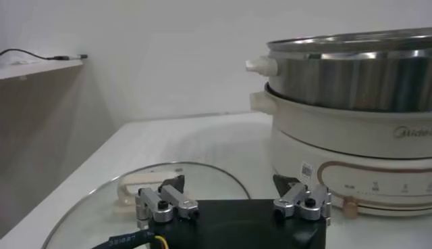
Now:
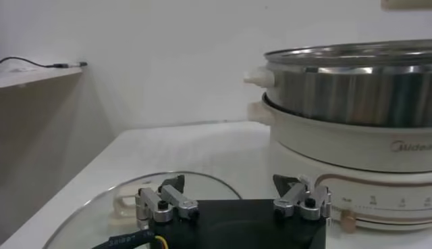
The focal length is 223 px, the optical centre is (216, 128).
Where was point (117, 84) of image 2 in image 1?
[118, 76]
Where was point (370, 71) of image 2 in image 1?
[374, 56]
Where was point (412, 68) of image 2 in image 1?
[416, 52]
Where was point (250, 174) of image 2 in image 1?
[252, 164]
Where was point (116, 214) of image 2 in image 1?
[120, 202]
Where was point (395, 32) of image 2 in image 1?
[398, 21]
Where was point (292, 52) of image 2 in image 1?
[295, 42]
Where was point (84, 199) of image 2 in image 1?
[88, 190]
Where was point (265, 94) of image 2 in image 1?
[268, 84]
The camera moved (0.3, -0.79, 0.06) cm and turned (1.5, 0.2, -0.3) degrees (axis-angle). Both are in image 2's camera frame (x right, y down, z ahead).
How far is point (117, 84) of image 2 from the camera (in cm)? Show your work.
Match in image 1: (118, 76)
Lens distortion: small
Without the rotation = (118, 76) rotated by (-1.5, -0.2, 0.3) degrees = (118, 82)
Shift in y = 82 - 84 = -2 px, too small to triangulate
Estimated depth ≈ 71.4 cm
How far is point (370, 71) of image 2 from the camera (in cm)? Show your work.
Match in image 1: (374, 56)
Lens distortion: small
Without the rotation = (374, 56) rotated by (-1.5, -0.2, 0.3) degrees = (372, 63)
Shift in y = 63 - 71 = -8 px, too small to triangulate
Estimated depth ≈ 21.8 cm
